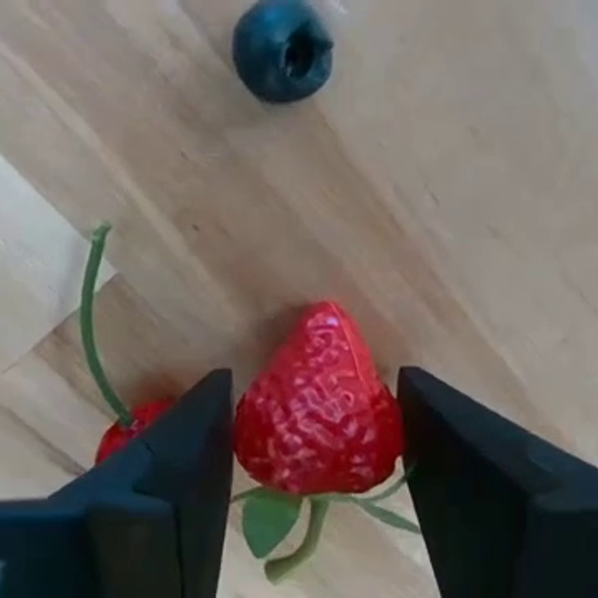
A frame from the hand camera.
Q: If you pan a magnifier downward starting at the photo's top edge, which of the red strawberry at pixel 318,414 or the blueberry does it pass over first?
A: The blueberry.
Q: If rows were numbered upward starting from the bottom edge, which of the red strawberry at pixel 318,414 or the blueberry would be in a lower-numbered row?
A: The red strawberry.
